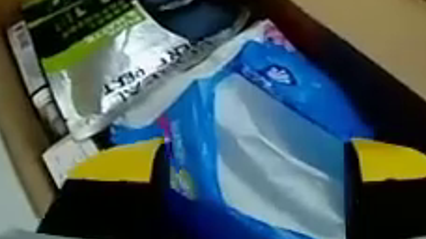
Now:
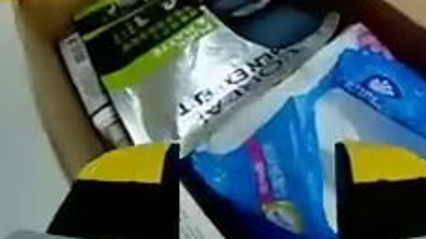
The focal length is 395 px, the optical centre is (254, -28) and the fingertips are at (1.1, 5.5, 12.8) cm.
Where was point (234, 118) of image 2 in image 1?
[149, 98]
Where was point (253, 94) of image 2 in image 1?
[167, 77]
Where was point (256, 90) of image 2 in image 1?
[171, 74]
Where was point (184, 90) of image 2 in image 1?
[110, 73]
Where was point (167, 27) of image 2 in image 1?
[102, 17]
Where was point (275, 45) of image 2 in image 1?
[194, 37]
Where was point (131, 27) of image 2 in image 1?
[71, 17]
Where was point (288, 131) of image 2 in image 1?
[191, 110]
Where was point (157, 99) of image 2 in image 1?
[87, 81]
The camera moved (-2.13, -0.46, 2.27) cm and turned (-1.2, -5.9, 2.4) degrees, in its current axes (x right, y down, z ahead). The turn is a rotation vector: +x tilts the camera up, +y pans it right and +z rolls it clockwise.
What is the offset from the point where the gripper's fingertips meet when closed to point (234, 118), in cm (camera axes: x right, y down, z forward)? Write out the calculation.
Same point in image 1: (149, 98)
Lens distortion: too large to triangulate
Estimated depth ≈ 16.4 cm
Right of the camera ≈ -0.9 cm
Down from the camera ≈ 6.4 cm
From the fingertips = (right, down, depth) − fingertips = (-0.9, 6.4, 16.4) − (1.1, 5.5, 12.8) = (-2.0, 0.9, 3.6) cm
If I closed now, would that point be between the fingertips? no
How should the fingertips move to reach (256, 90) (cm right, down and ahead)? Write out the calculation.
Same point in image 1: (171, 74)
Lens distortion: too large to triangulate
Estimated depth ≈ 17.6 cm
Right of the camera = (x − centre x) × depth ÷ focal length = (256 − 254) × 17.6 ÷ 395 = 0.1 cm
Down from the camera = (y − centre y) × depth ÷ focal length = (90 − (-28)) × 17.6 ÷ 395 = 5.3 cm
From the fingertips = (right, down, depth) − fingertips = (0.1, 5.3, 17.6) − (1.1, 5.5, 12.8) = (-1.0, -0.2, 4.8) cm
If I closed now, would that point be between the fingertips? no
